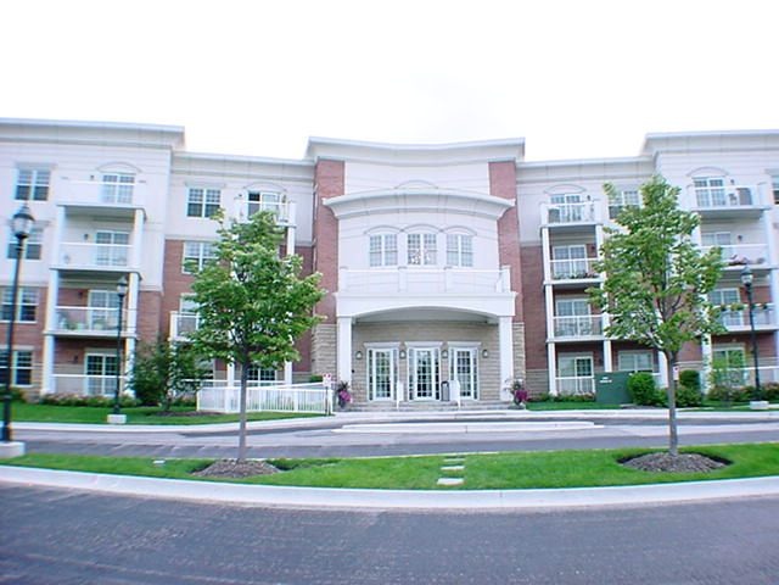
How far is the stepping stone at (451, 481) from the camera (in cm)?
908.2
